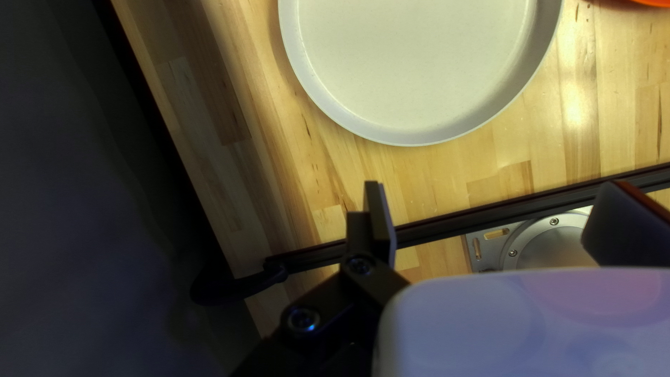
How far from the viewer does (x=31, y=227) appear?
13.02 inches

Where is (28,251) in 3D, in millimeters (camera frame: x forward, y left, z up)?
(322, 265, -46)

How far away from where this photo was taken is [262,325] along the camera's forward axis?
0.484 metres

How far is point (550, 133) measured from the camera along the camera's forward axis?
38.4cm

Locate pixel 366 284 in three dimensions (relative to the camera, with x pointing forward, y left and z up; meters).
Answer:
(0.096, -0.008, -0.022)

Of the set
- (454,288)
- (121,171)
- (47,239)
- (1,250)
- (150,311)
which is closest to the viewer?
(454,288)

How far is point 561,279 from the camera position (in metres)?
0.077

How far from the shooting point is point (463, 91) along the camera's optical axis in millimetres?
367

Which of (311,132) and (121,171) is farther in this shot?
(121,171)

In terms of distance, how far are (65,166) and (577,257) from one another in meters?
0.512

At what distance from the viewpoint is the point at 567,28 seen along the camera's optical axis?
0.347 meters

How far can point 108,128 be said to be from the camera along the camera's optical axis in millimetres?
457

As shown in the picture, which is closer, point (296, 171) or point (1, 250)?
point (1, 250)

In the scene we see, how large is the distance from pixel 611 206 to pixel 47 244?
0.420 m

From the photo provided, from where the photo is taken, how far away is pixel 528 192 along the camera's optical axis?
0.408m

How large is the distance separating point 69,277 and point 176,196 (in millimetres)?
182

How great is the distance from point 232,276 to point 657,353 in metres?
0.449

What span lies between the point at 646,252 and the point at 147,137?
52.2cm

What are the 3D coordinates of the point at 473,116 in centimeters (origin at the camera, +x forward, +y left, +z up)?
(36.8, -13.7, 8.1)

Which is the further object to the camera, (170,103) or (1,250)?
(170,103)

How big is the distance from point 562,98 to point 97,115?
0.514 meters

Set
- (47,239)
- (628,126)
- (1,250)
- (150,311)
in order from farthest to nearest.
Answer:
(150,311) > (628,126) > (47,239) > (1,250)

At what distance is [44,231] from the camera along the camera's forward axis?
13.44 inches
